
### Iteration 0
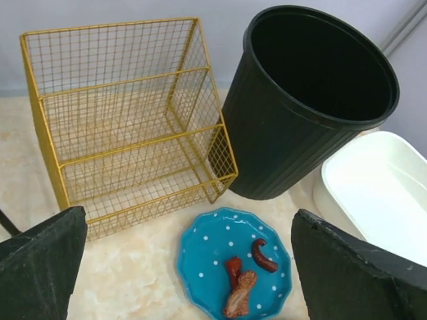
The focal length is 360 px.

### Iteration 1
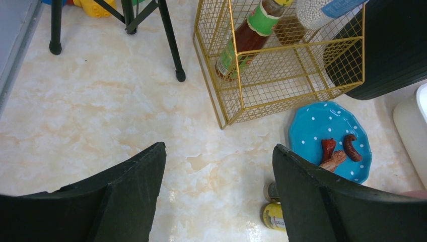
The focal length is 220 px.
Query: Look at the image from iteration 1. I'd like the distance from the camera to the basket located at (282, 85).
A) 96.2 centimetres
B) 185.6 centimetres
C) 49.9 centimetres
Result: C
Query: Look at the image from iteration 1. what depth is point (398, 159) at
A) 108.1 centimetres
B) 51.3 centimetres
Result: B
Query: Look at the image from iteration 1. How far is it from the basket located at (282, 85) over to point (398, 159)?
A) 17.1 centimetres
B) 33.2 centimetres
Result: B
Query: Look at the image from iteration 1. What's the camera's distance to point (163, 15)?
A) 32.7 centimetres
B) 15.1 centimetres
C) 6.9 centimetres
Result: A
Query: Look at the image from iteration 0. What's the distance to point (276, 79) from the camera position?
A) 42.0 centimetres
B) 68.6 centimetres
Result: B
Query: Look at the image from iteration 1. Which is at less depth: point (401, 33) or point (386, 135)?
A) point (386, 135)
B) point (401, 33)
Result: B
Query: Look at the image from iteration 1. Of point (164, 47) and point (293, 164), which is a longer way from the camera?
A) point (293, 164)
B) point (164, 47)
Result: B
